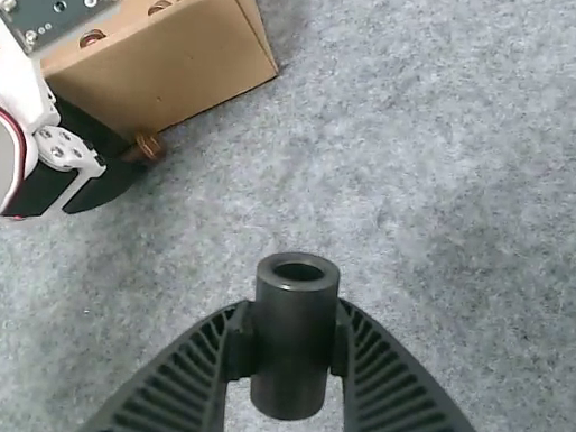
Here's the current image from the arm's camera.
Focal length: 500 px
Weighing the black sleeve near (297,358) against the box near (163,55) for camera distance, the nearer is the black sleeve.
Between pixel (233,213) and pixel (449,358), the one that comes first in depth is pixel (449,358).
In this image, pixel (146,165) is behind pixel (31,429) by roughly 0.053 m.
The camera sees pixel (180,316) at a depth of 0.259 m.
